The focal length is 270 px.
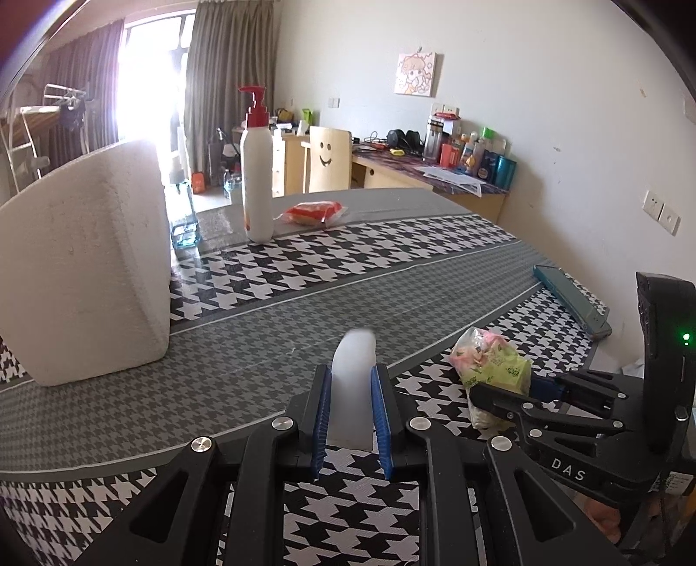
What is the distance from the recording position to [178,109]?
2.180 m

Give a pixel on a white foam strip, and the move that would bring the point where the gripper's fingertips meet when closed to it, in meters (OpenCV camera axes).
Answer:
[353,383], offset (0.002, 0.005, -0.001)

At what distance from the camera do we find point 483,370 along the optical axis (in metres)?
0.172

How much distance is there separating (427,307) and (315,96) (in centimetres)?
260.4

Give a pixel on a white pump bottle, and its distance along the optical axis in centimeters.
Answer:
(257, 174), 26.8 centimeters

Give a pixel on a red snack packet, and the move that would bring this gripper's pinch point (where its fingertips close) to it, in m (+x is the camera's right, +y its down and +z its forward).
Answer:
[313,213], offset (-0.051, -0.161, 0.230)

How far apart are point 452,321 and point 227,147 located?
3.118m

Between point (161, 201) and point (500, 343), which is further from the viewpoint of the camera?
point (161, 201)

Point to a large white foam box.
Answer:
(83,270)

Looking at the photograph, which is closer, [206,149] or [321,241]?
[321,241]

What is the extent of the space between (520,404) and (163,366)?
9.93 inches

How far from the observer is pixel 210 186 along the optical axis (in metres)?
2.703

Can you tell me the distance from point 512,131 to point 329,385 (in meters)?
1.302

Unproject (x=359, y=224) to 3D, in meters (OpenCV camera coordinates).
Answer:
(0.014, -0.120, 0.394)

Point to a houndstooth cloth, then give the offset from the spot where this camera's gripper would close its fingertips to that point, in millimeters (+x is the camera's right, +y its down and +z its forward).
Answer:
(305, 270), offset (-48, -70, 155)

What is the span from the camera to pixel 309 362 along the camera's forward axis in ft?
0.634

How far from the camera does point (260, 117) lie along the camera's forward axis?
0.239 m

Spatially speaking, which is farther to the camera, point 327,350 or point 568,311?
point 568,311

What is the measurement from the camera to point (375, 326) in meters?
0.231

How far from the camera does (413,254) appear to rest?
1.121ft

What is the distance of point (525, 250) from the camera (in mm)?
425

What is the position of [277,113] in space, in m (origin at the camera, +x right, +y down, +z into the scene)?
(-0.792, -2.054, 2.302)
